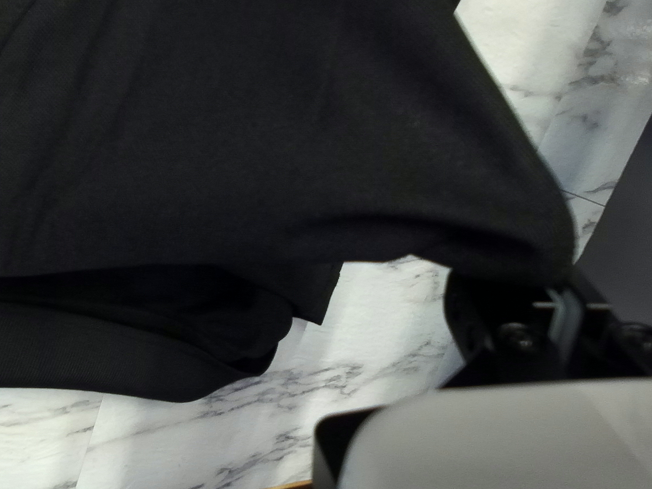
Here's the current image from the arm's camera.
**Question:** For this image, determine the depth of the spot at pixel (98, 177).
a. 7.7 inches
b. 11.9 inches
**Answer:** a

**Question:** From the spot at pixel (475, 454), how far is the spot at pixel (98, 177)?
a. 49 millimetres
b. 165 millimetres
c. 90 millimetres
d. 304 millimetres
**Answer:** b

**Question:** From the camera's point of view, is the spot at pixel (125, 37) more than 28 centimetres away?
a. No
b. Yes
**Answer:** a

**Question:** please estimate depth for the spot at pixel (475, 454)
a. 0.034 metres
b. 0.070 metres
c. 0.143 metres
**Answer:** b

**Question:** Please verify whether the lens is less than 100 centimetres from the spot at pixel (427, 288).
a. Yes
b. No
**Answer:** a

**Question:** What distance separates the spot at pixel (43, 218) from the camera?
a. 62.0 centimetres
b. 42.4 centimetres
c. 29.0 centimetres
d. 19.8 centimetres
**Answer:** d

